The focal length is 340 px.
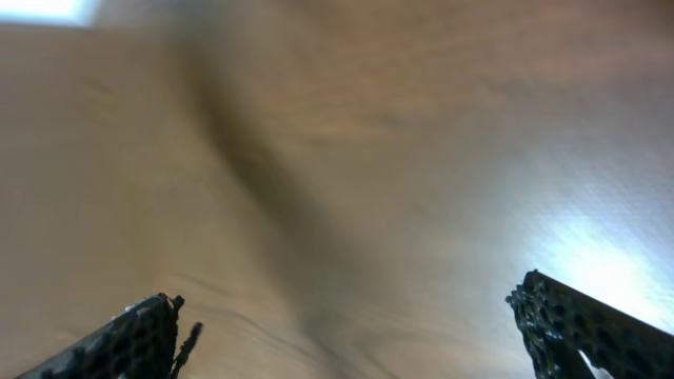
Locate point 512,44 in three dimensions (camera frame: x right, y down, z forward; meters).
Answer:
(0.104, -0.083, 0.197)

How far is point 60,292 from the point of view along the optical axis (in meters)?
0.655

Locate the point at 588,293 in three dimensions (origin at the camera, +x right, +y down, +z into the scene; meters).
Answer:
(0.154, 0.064, 0.205)

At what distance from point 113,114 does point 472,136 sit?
0.728 m

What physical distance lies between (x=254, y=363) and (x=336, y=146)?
448 mm

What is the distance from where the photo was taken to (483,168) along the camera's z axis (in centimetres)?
22.9

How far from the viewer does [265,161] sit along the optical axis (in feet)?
1.320

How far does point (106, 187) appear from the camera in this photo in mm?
714

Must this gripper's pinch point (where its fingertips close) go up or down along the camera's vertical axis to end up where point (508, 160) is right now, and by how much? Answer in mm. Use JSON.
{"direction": "up", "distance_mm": 52}

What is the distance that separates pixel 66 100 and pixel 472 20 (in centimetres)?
77.8

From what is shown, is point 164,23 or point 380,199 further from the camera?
point 164,23

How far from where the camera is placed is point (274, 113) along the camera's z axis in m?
0.368

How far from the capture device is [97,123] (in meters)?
0.698

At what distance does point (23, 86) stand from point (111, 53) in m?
0.168

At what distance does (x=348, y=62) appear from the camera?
0.284 metres

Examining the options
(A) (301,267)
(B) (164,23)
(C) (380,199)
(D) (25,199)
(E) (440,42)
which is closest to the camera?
(E) (440,42)

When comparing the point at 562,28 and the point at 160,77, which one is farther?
the point at 160,77

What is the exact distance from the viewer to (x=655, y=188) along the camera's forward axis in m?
0.172

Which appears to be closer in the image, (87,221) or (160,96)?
(160,96)

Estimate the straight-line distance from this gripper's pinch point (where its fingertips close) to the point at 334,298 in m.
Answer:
0.298

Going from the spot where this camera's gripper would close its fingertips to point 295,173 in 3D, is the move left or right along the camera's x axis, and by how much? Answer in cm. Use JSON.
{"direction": "left", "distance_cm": 4.1}

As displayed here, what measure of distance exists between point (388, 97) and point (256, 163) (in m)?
0.209

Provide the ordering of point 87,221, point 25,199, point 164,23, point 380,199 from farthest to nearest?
point 87,221 > point 25,199 > point 164,23 > point 380,199

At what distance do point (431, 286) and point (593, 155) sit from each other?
154 millimetres

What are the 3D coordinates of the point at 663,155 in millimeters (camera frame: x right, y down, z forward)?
(162, -16, 166)

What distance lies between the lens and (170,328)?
9.5cm

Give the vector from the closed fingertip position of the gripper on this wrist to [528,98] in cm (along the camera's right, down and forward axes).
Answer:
(11.4, -8.7, 10.4)
